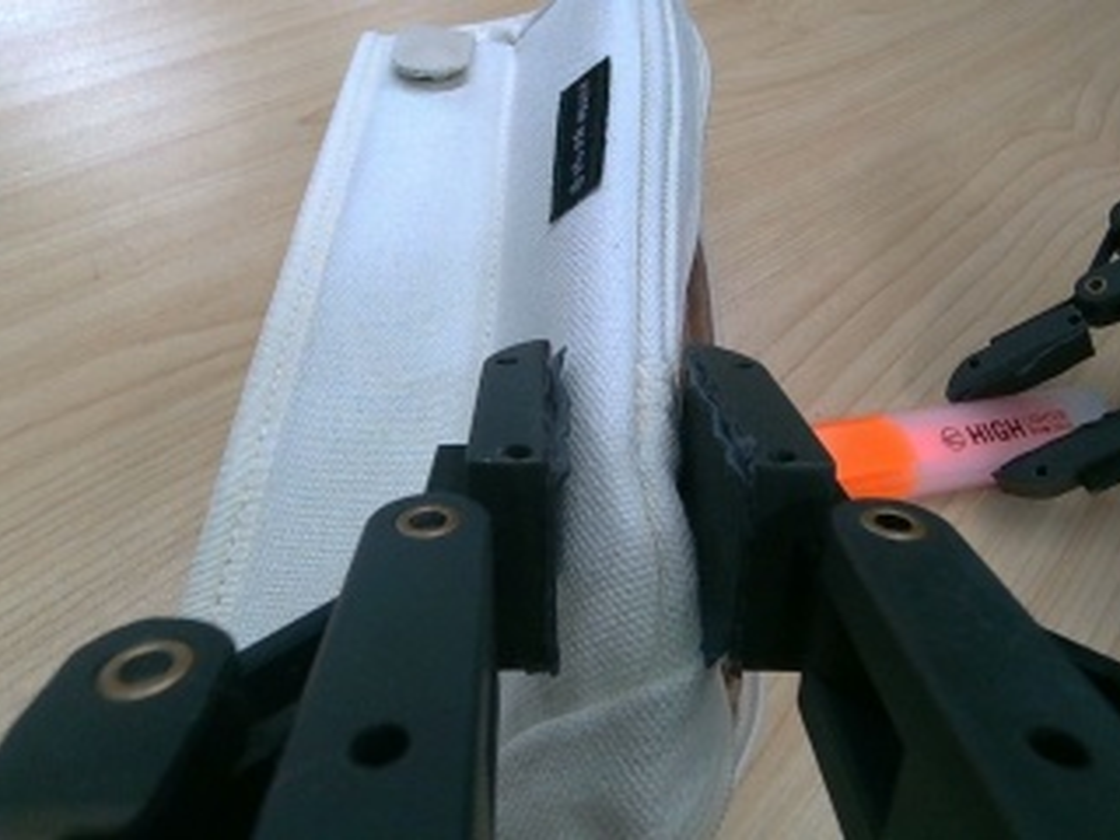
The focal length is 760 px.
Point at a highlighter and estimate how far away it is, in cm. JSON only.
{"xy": [929, 449], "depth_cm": 21.1}
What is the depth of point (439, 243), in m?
0.214
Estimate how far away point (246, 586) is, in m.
0.163
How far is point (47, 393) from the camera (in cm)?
18.3
